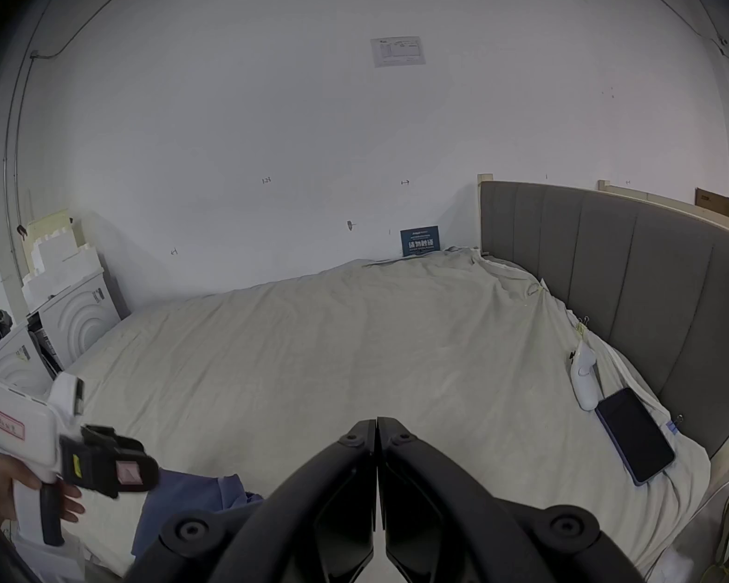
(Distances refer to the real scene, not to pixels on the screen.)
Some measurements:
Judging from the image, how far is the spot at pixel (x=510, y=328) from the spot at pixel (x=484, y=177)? 774 mm
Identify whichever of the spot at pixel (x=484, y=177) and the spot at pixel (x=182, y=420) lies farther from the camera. The spot at pixel (x=484, y=177)
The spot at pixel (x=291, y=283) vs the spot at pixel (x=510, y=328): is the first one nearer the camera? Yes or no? No
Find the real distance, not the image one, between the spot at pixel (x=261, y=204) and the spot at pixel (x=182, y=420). 981 mm
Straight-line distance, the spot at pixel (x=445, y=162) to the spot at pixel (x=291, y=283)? 865 mm
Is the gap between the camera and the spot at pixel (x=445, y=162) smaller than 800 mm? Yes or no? No
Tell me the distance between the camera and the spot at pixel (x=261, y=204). 1141 mm
